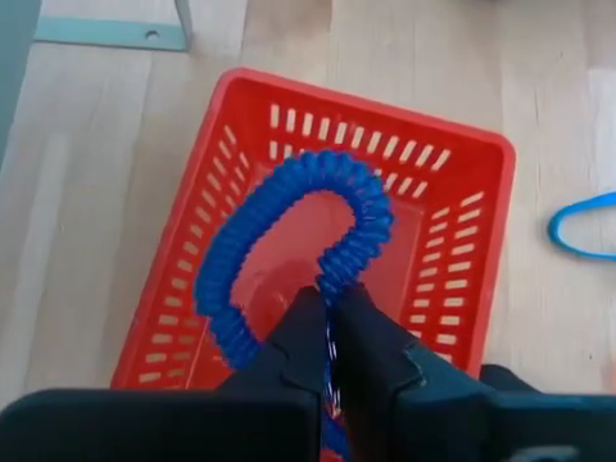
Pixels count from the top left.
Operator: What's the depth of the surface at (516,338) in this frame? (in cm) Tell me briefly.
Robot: Estimated at 19.5 centimetres.
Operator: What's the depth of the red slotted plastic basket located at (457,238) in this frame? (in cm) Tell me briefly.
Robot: 17.1 centimetres, roughly.
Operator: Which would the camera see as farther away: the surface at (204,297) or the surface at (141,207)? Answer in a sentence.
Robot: The surface at (141,207) is the farther one.
